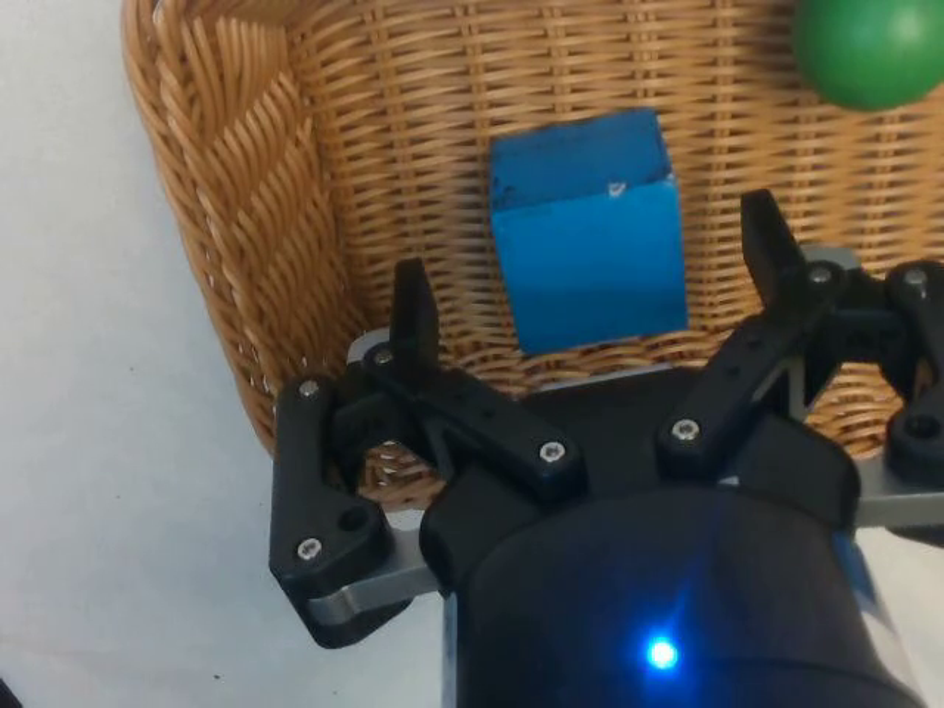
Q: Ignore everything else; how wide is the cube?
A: I'd estimate 1.9 inches.
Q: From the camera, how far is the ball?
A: I'd estimate 8.8 inches.
